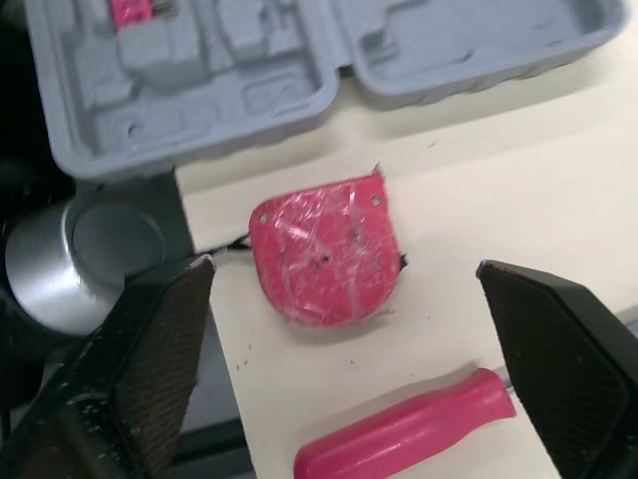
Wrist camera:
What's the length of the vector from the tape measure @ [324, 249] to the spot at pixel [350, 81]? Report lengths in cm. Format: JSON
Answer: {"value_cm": 8.0}
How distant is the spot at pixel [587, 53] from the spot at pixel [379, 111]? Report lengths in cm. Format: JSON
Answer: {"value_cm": 9.0}
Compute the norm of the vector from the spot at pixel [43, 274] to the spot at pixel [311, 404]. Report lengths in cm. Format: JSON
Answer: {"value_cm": 17.2}
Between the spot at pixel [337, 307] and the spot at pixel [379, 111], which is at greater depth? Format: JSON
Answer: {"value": "spot at pixel [379, 111]"}
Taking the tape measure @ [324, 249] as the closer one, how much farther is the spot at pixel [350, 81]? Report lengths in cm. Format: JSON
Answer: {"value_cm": 2.5}
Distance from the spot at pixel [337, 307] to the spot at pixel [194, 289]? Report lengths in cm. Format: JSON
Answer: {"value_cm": 7.0}
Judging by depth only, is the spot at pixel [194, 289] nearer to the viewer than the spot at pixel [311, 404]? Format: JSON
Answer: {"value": true}
